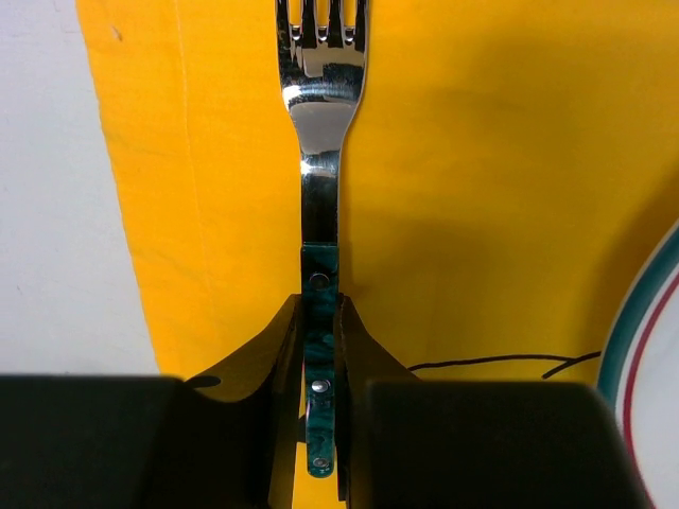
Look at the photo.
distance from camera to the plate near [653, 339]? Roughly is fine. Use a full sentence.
The camera sees the plate near [653, 339] at a depth of 0.11 meters.

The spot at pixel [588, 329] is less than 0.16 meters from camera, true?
yes

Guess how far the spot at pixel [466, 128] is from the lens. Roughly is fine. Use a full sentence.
The estimated depth of the spot at pixel [466, 128] from the camera is 0.11 meters.

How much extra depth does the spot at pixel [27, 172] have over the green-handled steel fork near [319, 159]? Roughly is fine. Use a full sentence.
The range offset of the spot at pixel [27, 172] beyond the green-handled steel fork near [319, 159] is 0.08 meters.

